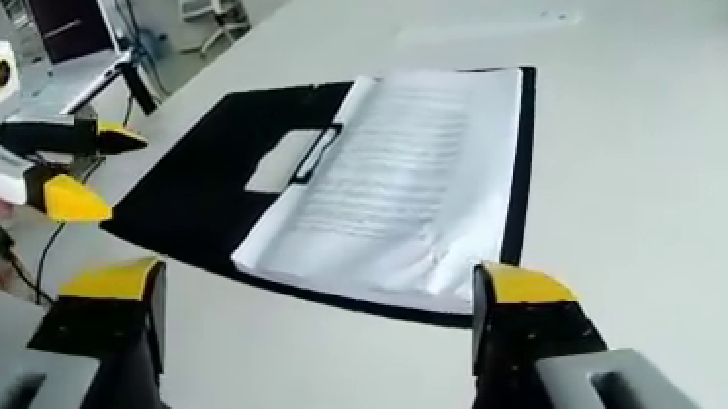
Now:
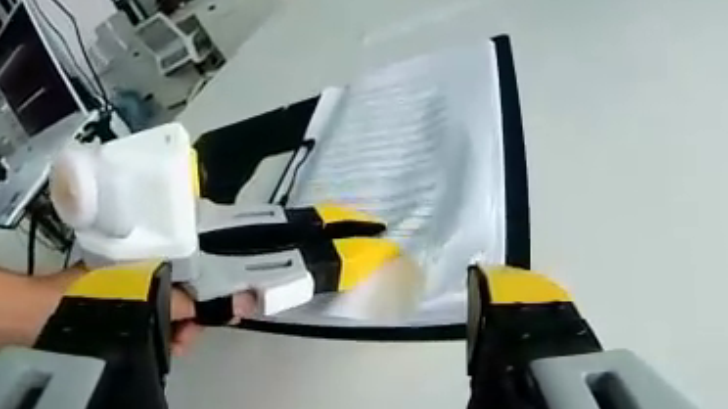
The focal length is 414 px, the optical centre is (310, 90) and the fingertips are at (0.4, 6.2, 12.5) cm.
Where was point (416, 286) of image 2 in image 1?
[424, 272]
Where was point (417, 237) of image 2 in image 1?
[427, 228]
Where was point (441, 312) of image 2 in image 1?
[446, 300]
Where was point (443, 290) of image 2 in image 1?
[449, 280]
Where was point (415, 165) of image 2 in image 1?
[433, 164]
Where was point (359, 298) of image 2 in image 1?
[372, 274]
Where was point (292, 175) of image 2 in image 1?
[319, 152]
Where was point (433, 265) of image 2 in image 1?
[440, 256]
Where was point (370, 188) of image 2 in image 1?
[390, 176]
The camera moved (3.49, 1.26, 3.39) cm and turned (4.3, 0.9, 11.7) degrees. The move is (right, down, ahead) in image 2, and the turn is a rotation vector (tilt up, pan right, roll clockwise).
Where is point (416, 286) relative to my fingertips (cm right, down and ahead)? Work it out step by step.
Same point in image 1: (424, 272)
Lens distortion: too large to triangulate
Depth by eye ≈ 21.2 cm
Right of the camera ≈ 6.1 cm
Down from the camera ≈ 11.2 cm
Offset = (right, down, depth) - fingertips = (6.1, 11.2, 21.2) - (0.4, 6.2, 12.5) = (5.7, 5.0, 8.7) cm
Would the fingertips close on that exact spot? no
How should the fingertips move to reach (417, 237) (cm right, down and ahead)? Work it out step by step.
Same point in image 1: (427, 228)
Lens distortion: too large to triangulate
Depth by eye ≈ 24.3 cm
Right of the camera ≈ 6.7 cm
Down from the camera ≈ 9.2 cm
Offset = (right, down, depth) - fingertips = (6.7, 9.2, 24.3) - (0.4, 6.2, 12.5) = (6.3, 3.0, 11.8) cm
Would the fingertips close on that exact spot? no
